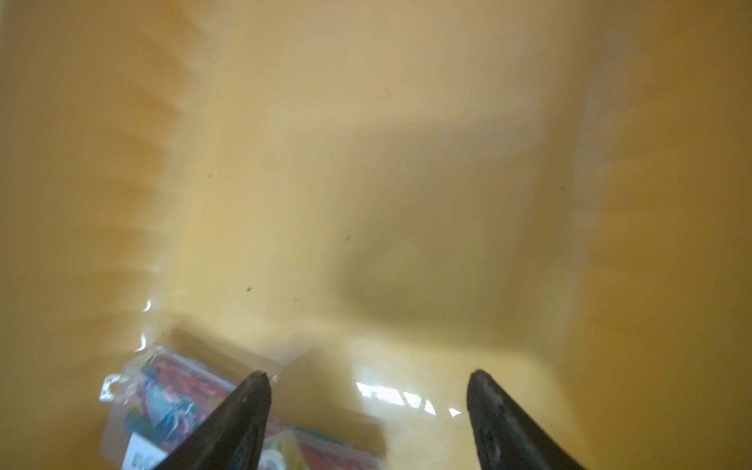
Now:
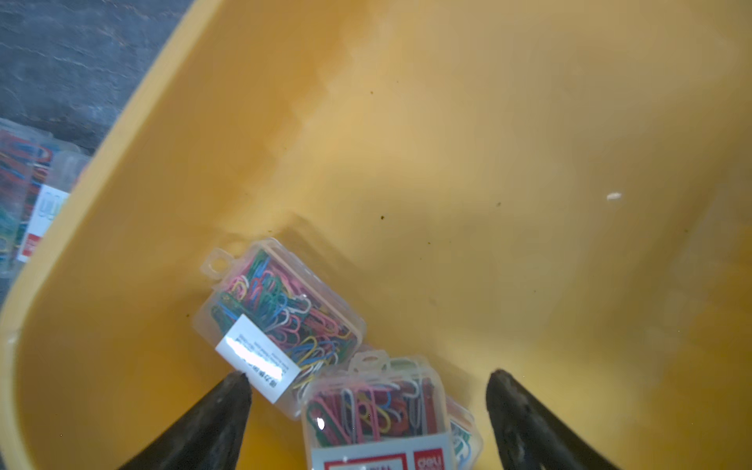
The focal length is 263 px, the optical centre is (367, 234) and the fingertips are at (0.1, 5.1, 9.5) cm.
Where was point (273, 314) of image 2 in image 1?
[166, 422]
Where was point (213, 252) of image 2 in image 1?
[106, 378]
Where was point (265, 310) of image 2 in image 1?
[158, 420]
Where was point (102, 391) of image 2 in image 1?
out of view
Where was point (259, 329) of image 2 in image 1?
[150, 443]
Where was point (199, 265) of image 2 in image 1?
[97, 395]
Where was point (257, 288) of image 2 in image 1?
[148, 400]
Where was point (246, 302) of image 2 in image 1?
[143, 417]
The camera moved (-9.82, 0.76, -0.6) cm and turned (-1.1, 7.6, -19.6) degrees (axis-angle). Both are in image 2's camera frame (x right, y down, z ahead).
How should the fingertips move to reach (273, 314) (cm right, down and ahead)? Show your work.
In image 1: (166, 422)
Lens distortion: small
Corrected for the turn = (166, 422) rotated by (1.1, -7.6, 19.6) degrees = (47, 346)
Parallax in x = 47 - 273 = -226 px
Pixels from centre = 47 - 367 = -320 px
Depth = (focal length * move right - pixels from centre * move ahead) / parallax = (263 * (-9.82) - (-320) * (-0.6)) / (-226) = (-2582.66 - 192) / (-226) = -2774.66 / (-226) = 12.3 cm
Right of the camera ~ -4.4 cm
Down from the camera ~ 3.5 cm
From the fingertips = (right, down, depth) - fingertips = (-4.4, 3.5, 12.3) - (0.1, 5.1, 9.5) = (-4.5, -1.6, 2.8) cm
Would the fingertips close on that exact spot? no
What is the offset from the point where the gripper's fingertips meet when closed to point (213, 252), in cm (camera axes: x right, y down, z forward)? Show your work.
In image 1: (106, 378)
Lens distortion: small
Corrected for the turn = (106, 378) rotated by (1.1, -7.6, 19.6) degrees = (-12, 278)
Parallax in x = -12 - 213 = -225 px
Pixels from centre = -12 - 367 = -379 px
Depth = (focal length * move right - pixels from centre * move ahead) / parallax = (263 * (-9.82) - (-379) * (-0.6)) / (-225) = (-2582.66 - 227.4) / (-225) = -2810.06 / (-225) = 12.5 cm
Right of the camera = (x - centre x) * depth / focal length = (213 - 367) * 12.5 / 263 = -7.3 cm
Down from the camera = (y - centre y) * depth / focal length = (252 - 234) * 12.5 / 263 = 0.9 cm
From the fingertips = (right, down, depth) - fingertips = (-7.3, 0.9, 12.5) - (0.1, 5.1, 9.5) = (-7.4, -4.2, 3.0) cm
Would the fingertips close on that exact spot? no
